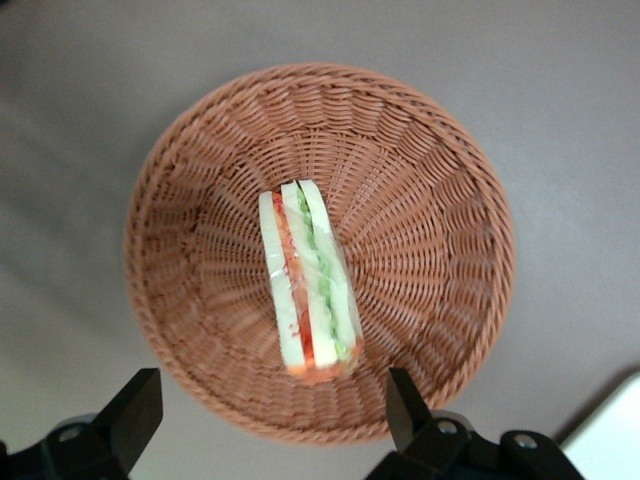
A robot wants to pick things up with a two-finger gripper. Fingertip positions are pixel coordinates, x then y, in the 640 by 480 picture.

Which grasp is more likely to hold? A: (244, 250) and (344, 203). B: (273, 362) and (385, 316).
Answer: B

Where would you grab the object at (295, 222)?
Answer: [[275, 356], [370, 300]]

